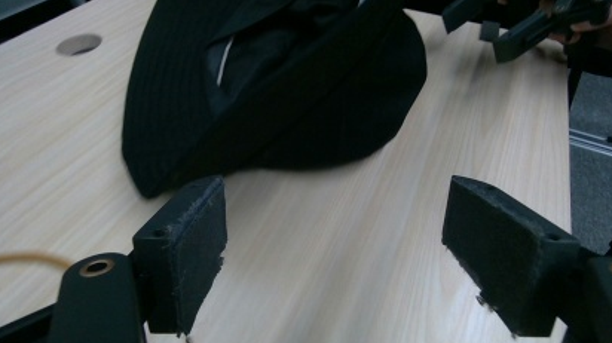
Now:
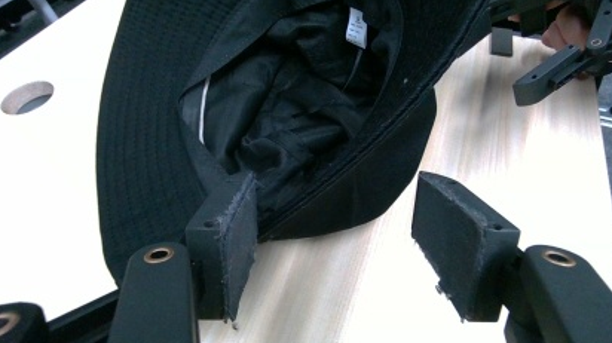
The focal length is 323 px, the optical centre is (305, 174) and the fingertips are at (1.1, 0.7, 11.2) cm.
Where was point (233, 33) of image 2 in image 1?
[259, 2]
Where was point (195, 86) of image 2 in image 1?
[220, 41]
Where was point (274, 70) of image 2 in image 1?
[290, 43]
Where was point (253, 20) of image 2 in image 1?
out of view
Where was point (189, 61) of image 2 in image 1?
[218, 20]
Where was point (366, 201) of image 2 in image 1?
[353, 138]
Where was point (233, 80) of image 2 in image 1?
[254, 45]
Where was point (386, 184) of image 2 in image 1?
[374, 129]
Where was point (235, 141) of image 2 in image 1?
[247, 89]
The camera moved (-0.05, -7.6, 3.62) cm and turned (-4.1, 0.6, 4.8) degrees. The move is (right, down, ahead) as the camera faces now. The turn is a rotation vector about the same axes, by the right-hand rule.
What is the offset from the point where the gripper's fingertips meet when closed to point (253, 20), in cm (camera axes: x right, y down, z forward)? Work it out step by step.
Match in image 1: out of view, so can't triangulate
Depth ≈ 28.1 cm
Right of the camera ≈ -4.6 cm
Down from the camera ≈ -13.6 cm
Offset = (right, down, depth) - fingertips = (-4.6, -13.6, 28.1) - (1.1, 0.7, 11.2) = (-5.7, -14.3, 16.9) cm
Would closing now pinch that exact spot? no
